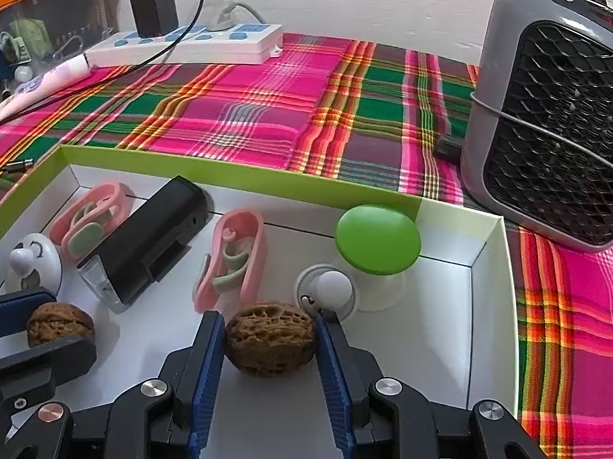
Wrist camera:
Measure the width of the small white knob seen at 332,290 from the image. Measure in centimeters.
1.5
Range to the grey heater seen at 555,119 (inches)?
4.3
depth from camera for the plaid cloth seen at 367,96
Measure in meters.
0.263
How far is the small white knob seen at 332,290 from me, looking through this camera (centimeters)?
11.4
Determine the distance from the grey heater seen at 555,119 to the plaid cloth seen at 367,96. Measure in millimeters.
173
